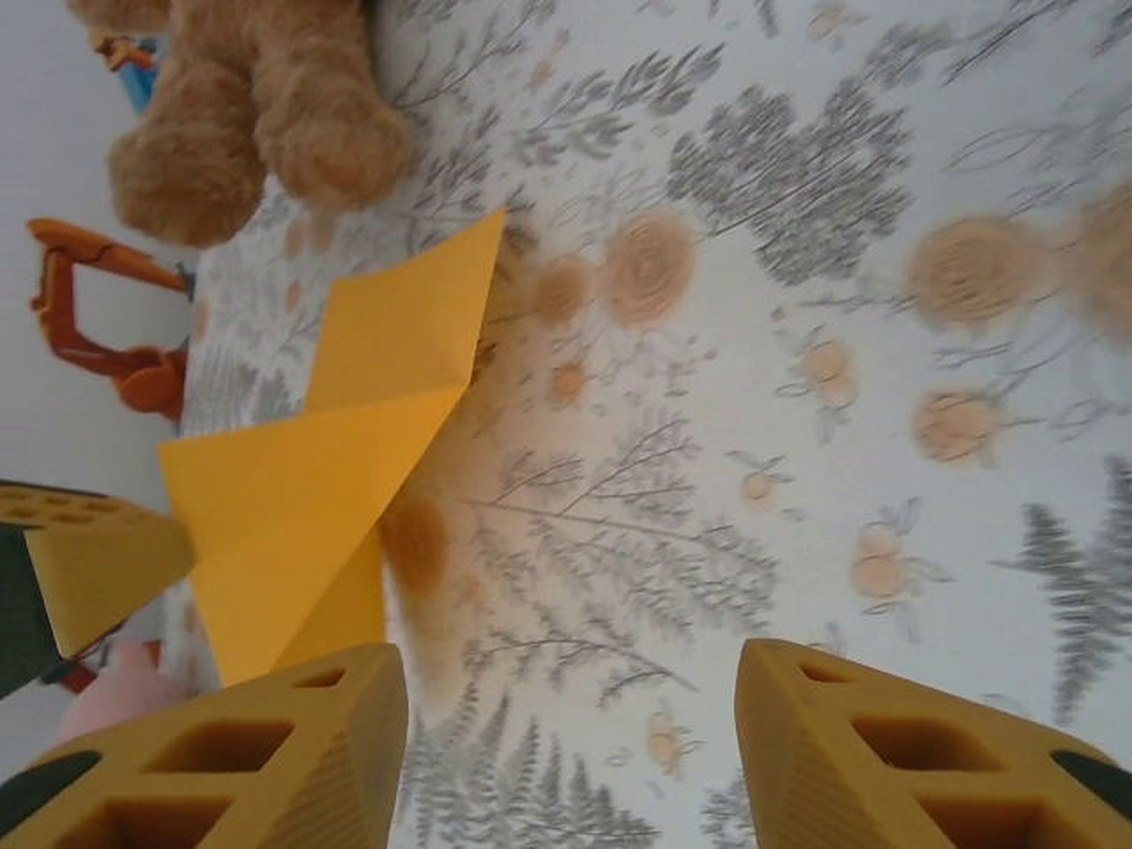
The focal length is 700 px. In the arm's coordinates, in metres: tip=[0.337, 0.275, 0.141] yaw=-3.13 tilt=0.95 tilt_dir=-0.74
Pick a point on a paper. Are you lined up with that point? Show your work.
Paper: at (280, 503)
Where the gripper would land if lowered vertically: (914, 596)
Gap right in the image ≈ -0.155 m
Gap up in the image ≈ 0.027 m
Image right, in the arm's axes = (cos(yaw), sin(yaw)) = (cos(-3.13), sin(-3.13)) = (-1.000, -0.012)
Image up, in the arm's axes = (-sin(yaw), cos(yaw)) = (0.012, -1.000)
Move = gap right * image right + gap up * image up = -0.155 * (-1.000, -0.012) + 0.027 * (0.012, -1.000) = (0.155, -0.025) m
Target = tip + move = (0.337, 0.275) + (0.155, -0.025) = (0.492, 0.250) m
Length of the move = sqrt(0.155^2 + (-0.025)^2) = 0.157 m
Lined up (within 0.02 m)? 0.157 >= 0.02, so no
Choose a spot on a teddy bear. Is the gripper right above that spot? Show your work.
Teddy bear: at (266, 89)
Where the gripper would land if lowered vertically: (914, 596)
Gap right in the image ≈ -0.249 m
Gap up in the image ≈ 0.224 m
Image right, in the arm's axes = (cos(yaw), sin(yaw)) = (cos(-3.13), sin(-3.13)) = (-1.000, -0.012)
Image up, in the arm's axes = (-sin(yaw), cos(yaw)) = (0.012, -1.000)
Move = gap right * image right + gap up * image up = -0.249 * (-1.000, -0.012) + 0.224 * (0.012, -1.000) = (0.252, -0.221) m
Target = tip + move = (0.337, 0.275) + (0.252, -0.221) = (0.589, 0.054) m
Length of the move = sqrt(0.252^2 + (-0.221)^2) = 0.335 m
Lined up (within 0.02 m)? 0.335 >= 0.02, so no
